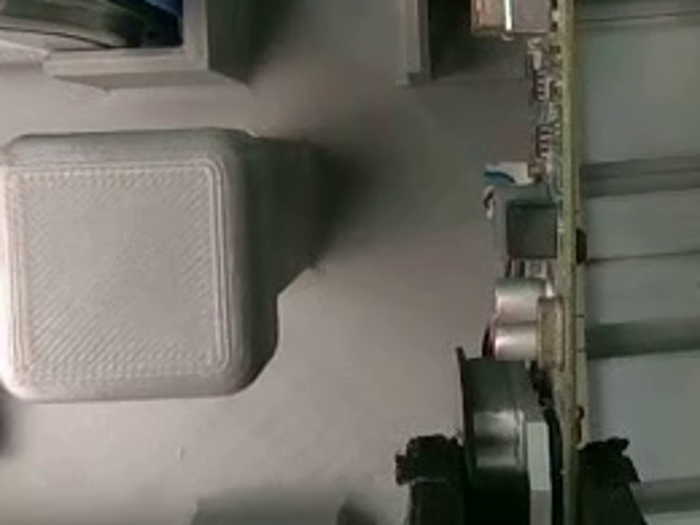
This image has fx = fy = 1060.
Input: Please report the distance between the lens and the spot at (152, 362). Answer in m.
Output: 0.117 metres.
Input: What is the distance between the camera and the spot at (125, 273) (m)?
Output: 0.115 metres.
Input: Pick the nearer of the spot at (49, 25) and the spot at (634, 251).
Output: The spot at (49, 25).
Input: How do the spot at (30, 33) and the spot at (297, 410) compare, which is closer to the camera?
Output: The spot at (30, 33).
